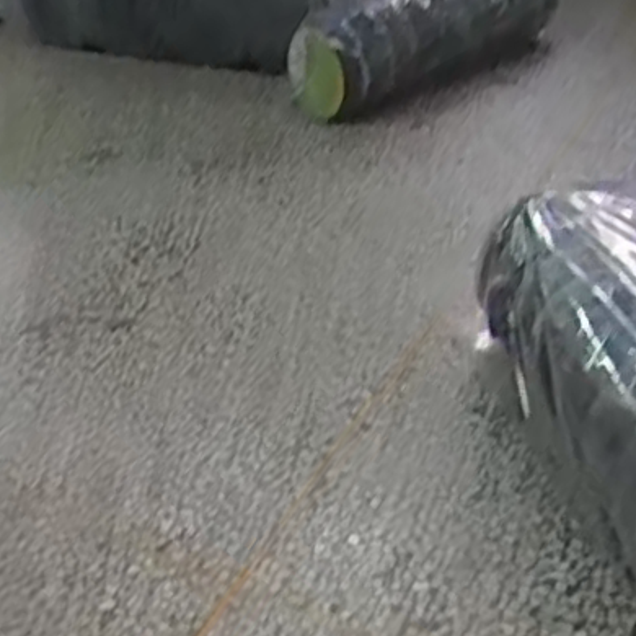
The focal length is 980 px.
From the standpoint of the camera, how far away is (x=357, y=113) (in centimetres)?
157.6

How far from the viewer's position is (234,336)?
1135 millimetres

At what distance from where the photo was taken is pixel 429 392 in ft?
3.33

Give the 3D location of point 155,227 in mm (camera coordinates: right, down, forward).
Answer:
(-226, -126, 1355)

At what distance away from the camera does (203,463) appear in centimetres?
95.4

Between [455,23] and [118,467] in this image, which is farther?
[455,23]

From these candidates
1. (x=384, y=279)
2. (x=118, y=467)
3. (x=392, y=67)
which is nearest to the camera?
(x=118, y=467)

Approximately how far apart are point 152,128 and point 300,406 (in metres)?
0.80

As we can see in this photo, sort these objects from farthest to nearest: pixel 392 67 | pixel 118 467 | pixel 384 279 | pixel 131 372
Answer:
pixel 392 67
pixel 384 279
pixel 131 372
pixel 118 467

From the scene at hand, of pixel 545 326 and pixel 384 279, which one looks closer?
pixel 545 326

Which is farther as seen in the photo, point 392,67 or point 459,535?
point 392,67

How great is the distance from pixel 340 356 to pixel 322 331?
50mm

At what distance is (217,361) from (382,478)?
0.871ft

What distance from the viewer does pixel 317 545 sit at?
0.85 m

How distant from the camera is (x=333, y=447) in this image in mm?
958

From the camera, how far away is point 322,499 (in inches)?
35.39

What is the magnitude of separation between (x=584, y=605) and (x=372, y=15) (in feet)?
3.45

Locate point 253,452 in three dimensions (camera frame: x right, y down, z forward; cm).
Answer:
(-6.4, 13.3, 96.1)

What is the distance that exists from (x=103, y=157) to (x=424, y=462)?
87.7 centimetres

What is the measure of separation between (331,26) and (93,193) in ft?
1.47

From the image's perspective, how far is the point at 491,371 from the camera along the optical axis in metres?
1.01

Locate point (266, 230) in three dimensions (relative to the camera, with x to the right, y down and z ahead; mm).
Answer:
(-70, -118, 1328)

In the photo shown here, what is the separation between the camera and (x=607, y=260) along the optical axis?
88.6 centimetres
